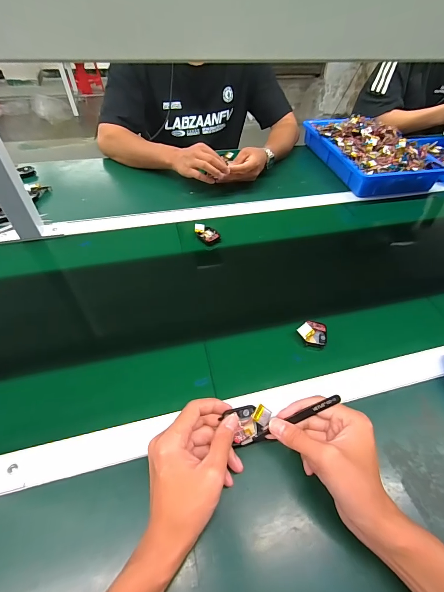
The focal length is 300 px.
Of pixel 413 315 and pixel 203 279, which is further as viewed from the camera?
pixel 203 279

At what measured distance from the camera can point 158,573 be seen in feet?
0.82

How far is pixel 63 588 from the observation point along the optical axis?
0.926ft

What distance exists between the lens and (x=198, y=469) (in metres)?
0.28

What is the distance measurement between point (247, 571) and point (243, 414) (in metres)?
0.14

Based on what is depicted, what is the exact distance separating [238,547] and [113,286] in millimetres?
751

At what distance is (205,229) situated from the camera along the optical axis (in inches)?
24.46

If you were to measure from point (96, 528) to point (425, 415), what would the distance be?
40.8 centimetres

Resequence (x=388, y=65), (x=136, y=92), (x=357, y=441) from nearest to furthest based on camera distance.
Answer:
(x=357, y=441)
(x=136, y=92)
(x=388, y=65)

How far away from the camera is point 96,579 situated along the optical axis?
0.29 metres

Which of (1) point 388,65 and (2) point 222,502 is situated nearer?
(2) point 222,502

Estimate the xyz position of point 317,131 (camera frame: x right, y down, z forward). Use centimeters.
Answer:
(27.2, -46.9, 83.0)

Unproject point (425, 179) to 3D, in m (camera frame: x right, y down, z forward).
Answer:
(0.508, -0.292, 0.720)

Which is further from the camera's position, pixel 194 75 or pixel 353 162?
pixel 194 75

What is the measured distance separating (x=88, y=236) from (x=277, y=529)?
0.58m

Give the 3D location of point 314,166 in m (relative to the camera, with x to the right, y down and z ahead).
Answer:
(0.262, -0.367, 0.827)

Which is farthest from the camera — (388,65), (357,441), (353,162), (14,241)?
(388,65)

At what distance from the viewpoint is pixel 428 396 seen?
1.313 feet

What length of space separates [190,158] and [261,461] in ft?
1.96

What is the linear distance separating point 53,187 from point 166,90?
1.337 ft

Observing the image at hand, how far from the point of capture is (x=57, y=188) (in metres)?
0.72

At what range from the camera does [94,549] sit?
0.30 meters

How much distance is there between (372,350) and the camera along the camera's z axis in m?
0.45
